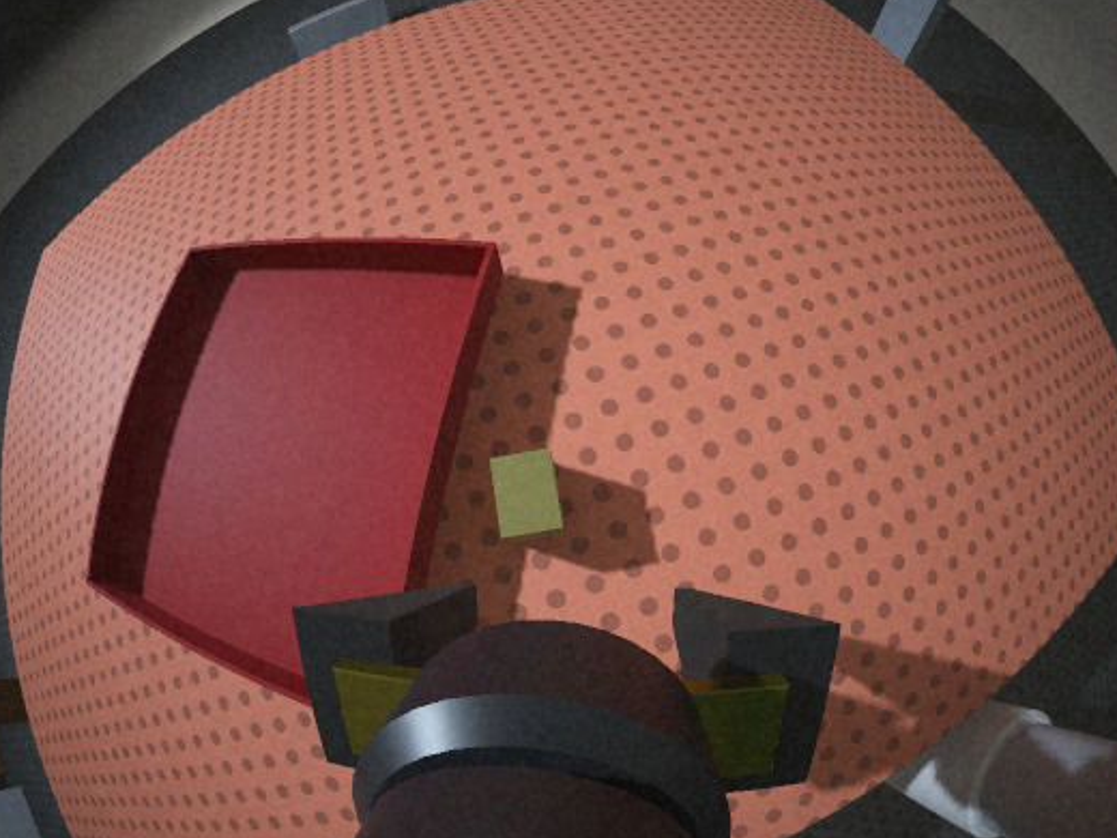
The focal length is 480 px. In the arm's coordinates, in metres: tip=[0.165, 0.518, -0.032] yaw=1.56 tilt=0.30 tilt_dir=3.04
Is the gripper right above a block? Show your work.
Block: pixel (527, 495)
Spot straight below the gripper: (577, 598)
Gap right in the image: about -0.021 m
Gap up in the image: about 0.044 m
Image right, in the arm's axes = (cos(yaw), sin(yaw)) = (cos(1.56), sin(1.56)) = (0.011, 1.000)
Image up, in the arm's axes = (-sin(yaw), cos(yaw)) = (-1.000, 0.011)
Move = gap right * image right + gap up * image up = -0.021 * (0.011, 1.000) + 0.044 * (-1.000, 0.011) = (-0.044, -0.021) m
New position = tip + move = (0.165, 0.518) + (-0.044, -0.021) = (0.121, 0.497) m
Length of the move = sqrt((-0.044)^2 + (-0.021)^2) = 0.049 m
Lined up (within 0.02 m)? 0.049 >= 0.02, so no
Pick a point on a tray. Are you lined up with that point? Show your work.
Tray: pixel (288, 439)
Spot straight below the gripper: (577, 598)
Gap right in the image: about -0.162 m
Gap up in the image: about 0.075 m
Image right, in the arm's axes = (cos(yaw), sin(yaw)) = (cos(1.56), sin(1.56)) = (0.011, 1.000)
Image up, in the arm's axes = (-sin(yaw), cos(yaw)) = (-1.000, 0.011)
Move = gap right * image right + gap up * image up = -0.162 * (0.011, 1.000) + 0.075 * (-1.000, 0.011) = (-0.077, -0.161) m
New position = tip + move = (0.165, 0.518) + (-0.077, -0.161) = (0.088, 0.357) m
Length of the move = sqrt((-0.077)^2 + (-0.161)^2) = 0.178 m
Lined up (within 0.02 m)? 0.178 >= 0.02, so no
